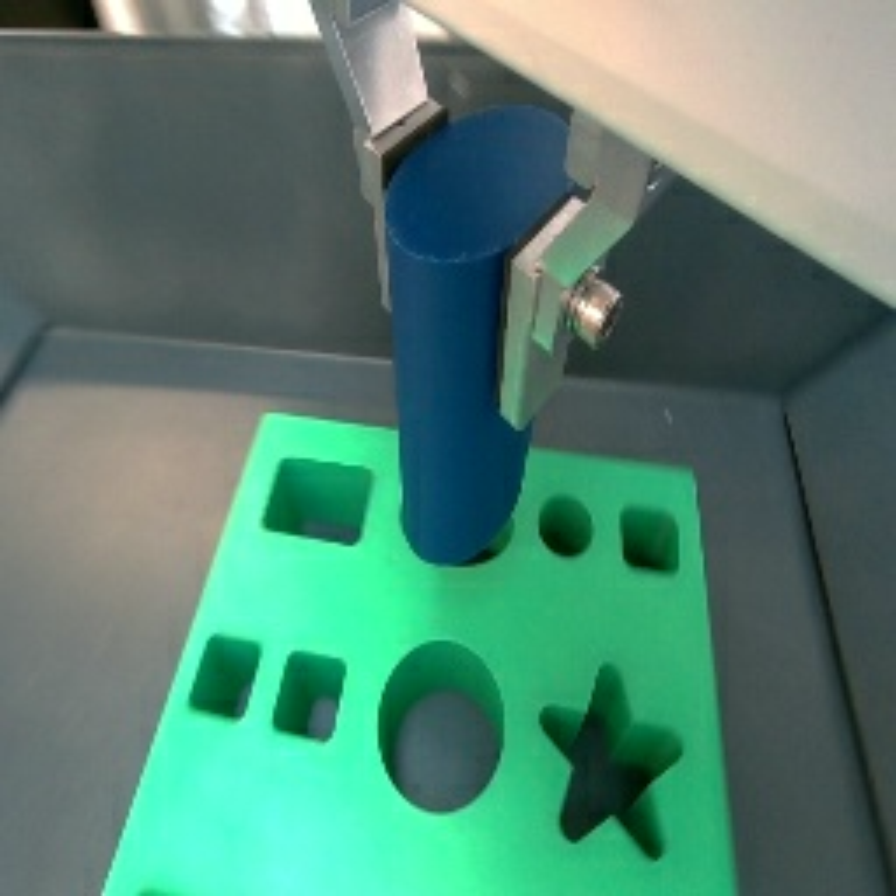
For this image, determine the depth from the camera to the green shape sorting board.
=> 23.8 centimeters
